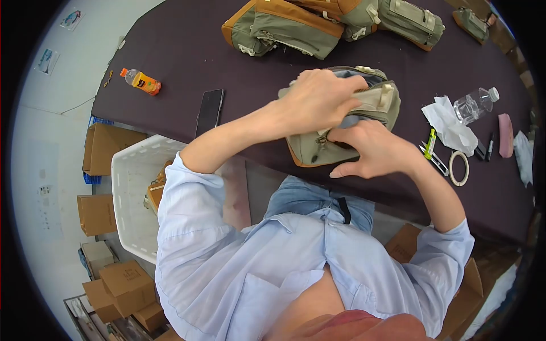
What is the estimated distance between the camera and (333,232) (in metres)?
0.265

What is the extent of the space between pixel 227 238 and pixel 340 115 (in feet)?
0.825

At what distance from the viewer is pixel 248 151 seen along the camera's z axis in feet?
2.021

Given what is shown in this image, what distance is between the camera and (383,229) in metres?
1.037

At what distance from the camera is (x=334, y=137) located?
0.798 feet

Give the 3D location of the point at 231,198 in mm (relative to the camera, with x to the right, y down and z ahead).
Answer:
(-269, 163, 926)

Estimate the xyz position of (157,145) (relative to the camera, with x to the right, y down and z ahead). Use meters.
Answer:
(-0.606, -0.119, 0.701)

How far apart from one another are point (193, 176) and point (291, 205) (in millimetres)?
350

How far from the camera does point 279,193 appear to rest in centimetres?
58.2

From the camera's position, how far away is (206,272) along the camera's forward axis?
16.6 cm

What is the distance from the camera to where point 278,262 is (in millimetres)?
204

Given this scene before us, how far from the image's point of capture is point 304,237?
24.9cm

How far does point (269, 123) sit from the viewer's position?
20.2 cm

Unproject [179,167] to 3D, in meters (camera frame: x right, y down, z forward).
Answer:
(-0.164, -0.003, 0.251)
